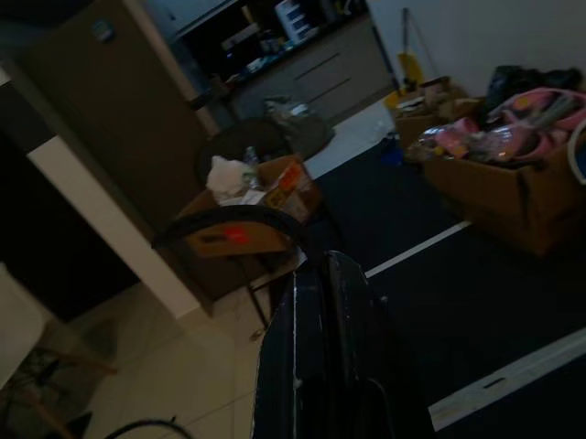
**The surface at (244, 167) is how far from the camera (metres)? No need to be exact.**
About 1.20 m.

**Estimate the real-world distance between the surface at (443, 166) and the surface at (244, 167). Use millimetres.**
That's roughly 606 mm.

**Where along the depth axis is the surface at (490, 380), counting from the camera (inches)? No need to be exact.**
I'd estimate 30 in.

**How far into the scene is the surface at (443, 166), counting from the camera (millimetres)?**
It's about 1062 mm away.

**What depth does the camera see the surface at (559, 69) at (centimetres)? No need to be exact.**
About 97 cm from the camera.

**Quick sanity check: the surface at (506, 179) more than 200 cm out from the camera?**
No

